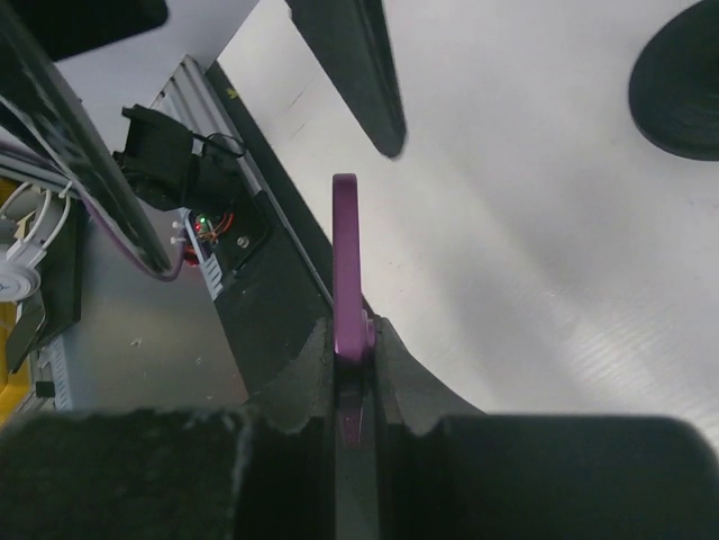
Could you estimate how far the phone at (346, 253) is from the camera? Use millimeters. That's 122 mm.
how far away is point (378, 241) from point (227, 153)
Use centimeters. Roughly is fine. Somewhere around 25 cm.
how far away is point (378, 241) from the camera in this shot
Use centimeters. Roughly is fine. I'd say 41 cm.
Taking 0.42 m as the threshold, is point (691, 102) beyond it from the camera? no
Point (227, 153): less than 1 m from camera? yes
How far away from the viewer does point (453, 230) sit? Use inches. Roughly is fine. 14 in, roughly.
